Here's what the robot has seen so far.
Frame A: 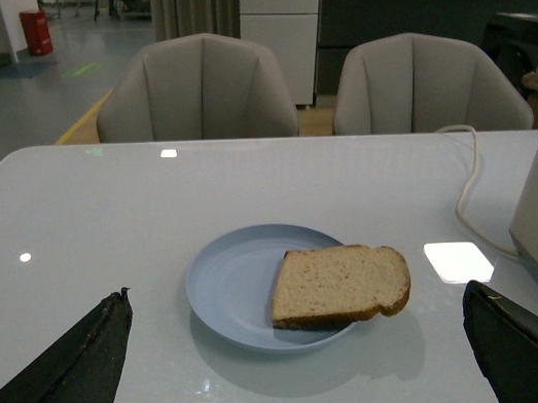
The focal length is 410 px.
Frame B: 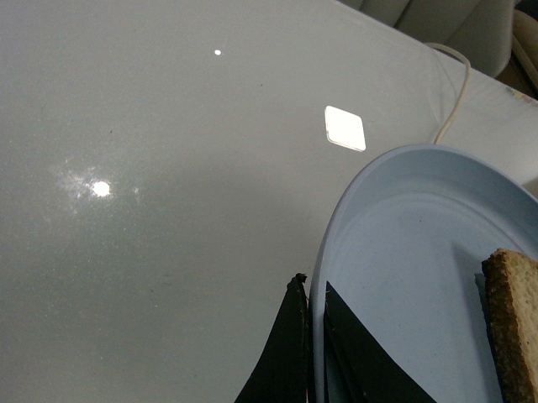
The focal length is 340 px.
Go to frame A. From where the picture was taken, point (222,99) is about 102.0 cm away.
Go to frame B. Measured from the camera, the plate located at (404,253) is 14.4 cm away.
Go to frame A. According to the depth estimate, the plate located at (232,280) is 48.2 cm from the camera.
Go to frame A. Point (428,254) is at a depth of 53.4 cm.
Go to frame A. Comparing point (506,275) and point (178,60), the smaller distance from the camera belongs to point (506,275).
